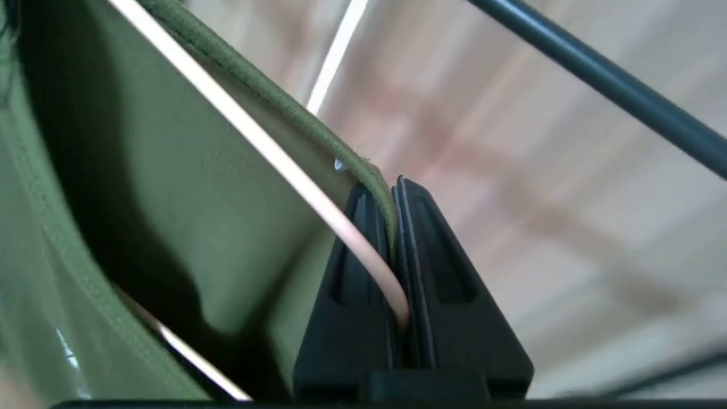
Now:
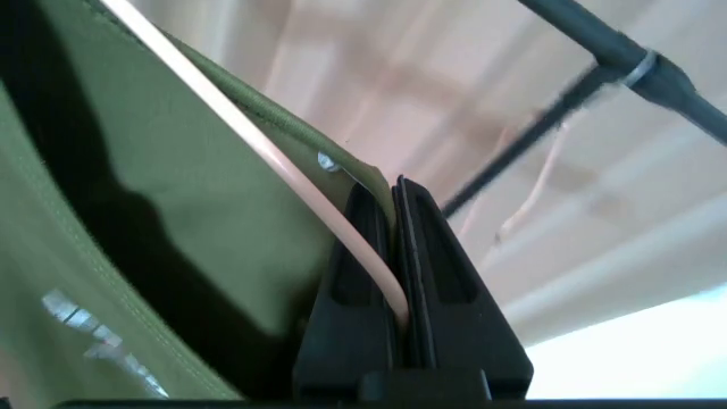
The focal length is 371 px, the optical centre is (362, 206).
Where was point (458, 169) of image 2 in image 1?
[602, 327]
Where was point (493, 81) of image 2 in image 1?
[665, 247]
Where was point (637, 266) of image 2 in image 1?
out of view
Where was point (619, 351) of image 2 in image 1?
out of view
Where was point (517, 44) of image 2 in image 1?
[703, 218]
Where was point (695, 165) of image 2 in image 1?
out of view
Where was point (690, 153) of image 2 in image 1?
out of view
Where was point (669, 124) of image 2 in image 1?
out of view
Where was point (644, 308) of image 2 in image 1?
out of view
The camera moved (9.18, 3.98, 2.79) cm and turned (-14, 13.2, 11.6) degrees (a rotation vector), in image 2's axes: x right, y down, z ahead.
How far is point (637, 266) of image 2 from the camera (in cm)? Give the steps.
Same point in image 1: out of view, so can't triangulate
Estimated depth ≈ 83.2 cm
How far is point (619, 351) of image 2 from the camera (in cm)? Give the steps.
Same point in image 1: out of view, so can't triangulate
Estimated depth ≈ 95.7 cm
